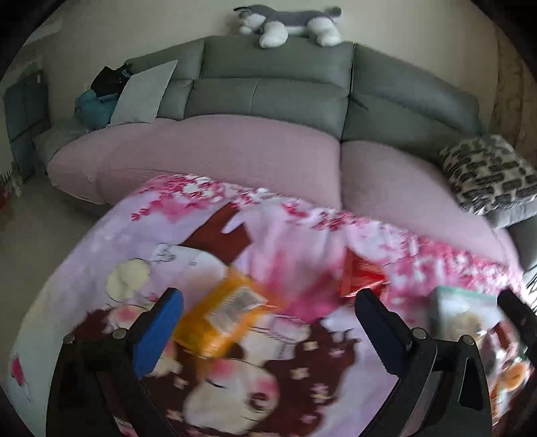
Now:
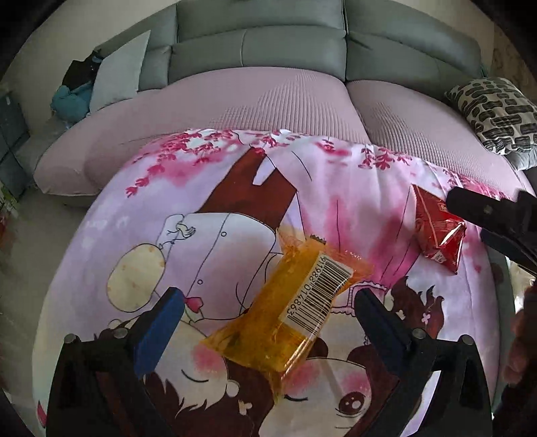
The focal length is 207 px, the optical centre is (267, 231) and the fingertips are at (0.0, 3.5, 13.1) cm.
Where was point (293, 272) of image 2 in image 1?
[223, 294]
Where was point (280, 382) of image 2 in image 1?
[204, 367]
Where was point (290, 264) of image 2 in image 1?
[222, 289]
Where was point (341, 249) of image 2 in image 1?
[270, 288]
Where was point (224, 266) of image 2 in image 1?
[188, 284]
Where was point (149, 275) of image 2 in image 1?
[137, 280]
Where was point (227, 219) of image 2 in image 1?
[198, 254]
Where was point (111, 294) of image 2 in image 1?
[107, 287]
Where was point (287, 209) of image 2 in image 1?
[239, 255]
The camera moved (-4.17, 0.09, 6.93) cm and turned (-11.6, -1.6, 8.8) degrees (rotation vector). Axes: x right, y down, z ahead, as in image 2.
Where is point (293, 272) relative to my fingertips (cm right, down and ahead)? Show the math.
Same point in image 1: (223, 294)
Lens distortion: small
Without the rotation = (223, 294) rotated by (11.6, 1.6, -8.8) degrees = (237, 255)
Parallax in x = 237 − 293 = -56 px
Pixels from centre = 237 − 267 = -30 px
Depth = (focal length × move right − pixels from centre × move ahead) / parallax = (207 × (-4.17) − (-30) × 6.93) / (-56) = (-863.19 − (-207.9)) / (-56) = -655.29 / (-56) = 11.7 cm
Right of the camera = (x − centre x) × depth / focal length = (293 − 267) × 11.7 / 207 = 1.5 cm
Down from the camera = (y − centre y) × depth / focal length = (272 − 231) × 11.7 / 207 = 2.3 cm
From the fingertips = (right, down, depth) − fingertips = (1.5, 2.3, 11.7) − (0.0, 3.5, 13.1) = (1.5, -1.2, -1.4) cm
Between the fingers? maybe
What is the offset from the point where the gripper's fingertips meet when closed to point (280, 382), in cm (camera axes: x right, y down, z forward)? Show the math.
Same point in image 1: (204, 367)
Lens distortion: too large to triangulate
Depth by eye ≈ 11.1 cm
Right of the camera ≈ 0.9 cm
Down from the camera ≈ 10.1 cm
From the fingertips = (right, down, depth) − fingertips = (0.9, 10.1, 11.1) − (0.0, 3.5, 13.1) = (0.9, 6.6, -2.0) cm
Between the fingers? no
